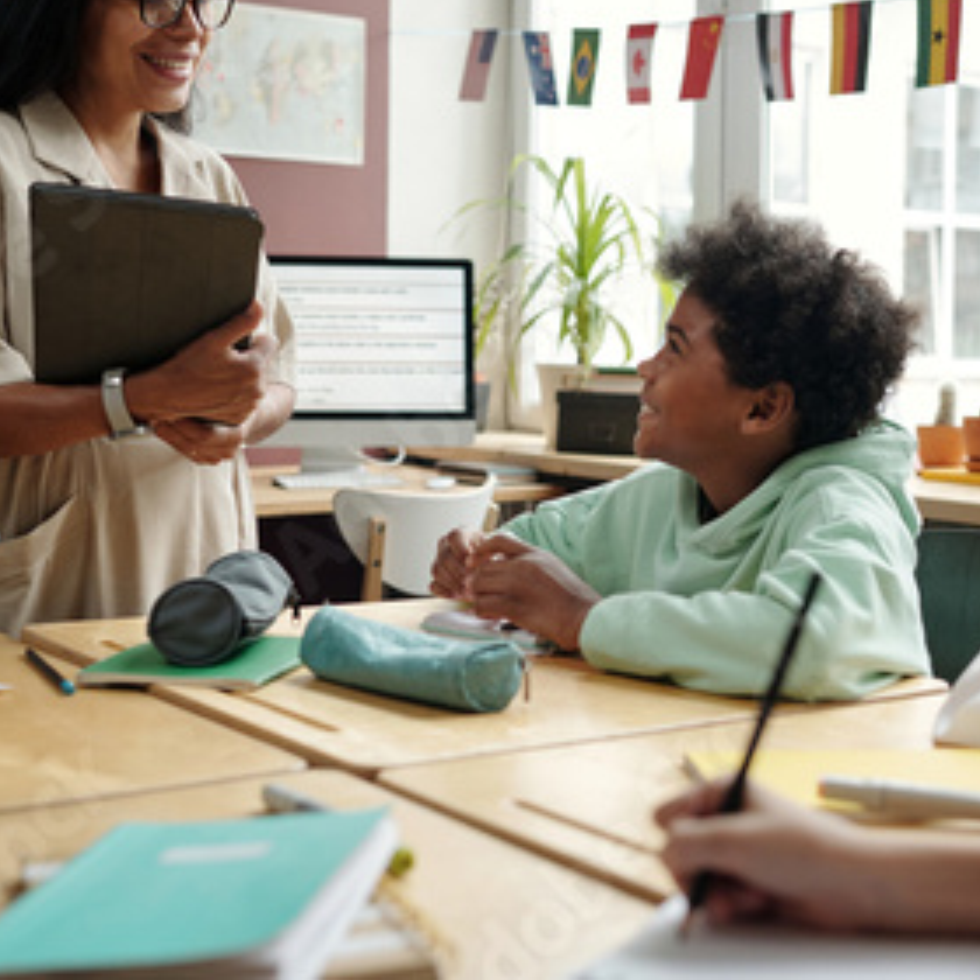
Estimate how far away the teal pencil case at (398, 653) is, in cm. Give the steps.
Edges: (299, 639), (521, 686)
True size ~ 20.6 cm
Size in the image = sqrt((521 - 299)**2 + (686 - 639)**2) = 227 px
Focal length ~ 1610 px
Distance from the camera = focal length * true size / size in the image = 1610 * 20.6 / 227 = 146.1 cm
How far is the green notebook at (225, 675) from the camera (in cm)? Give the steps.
Edges: (78, 674), (300, 659)
True size ~ 21.7 cm
Size in the image = sqrt((300 - 78)**2 + (674 - 659)**2) = 223 px
Distance from the camera = focal length * true size / size in the image = 1610 * 21.7 / 223 = 156.7 cm
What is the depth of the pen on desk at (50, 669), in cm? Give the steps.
Edges: (24, 651), (74, 694)
True size ~ 6.4 cm
Size in the image = sqrt((74 - 24)**2 + (694 - 651)**2) = 66 px
Distance from the camera = focal length * true size / size in the image = 1610 * 6.4 / 66 = 156.1 cm
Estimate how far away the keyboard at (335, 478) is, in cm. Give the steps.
Edges: (272, 480), (395, 475)
True size ~ 28.7 cm
Size in the image = sqrt((395 - 272)**2 + (480 - 475)**2) = 123 px
Distance from the camera = focal length * true size / size in the image = 1610 * 28.7 / 123 = 375.7 cm
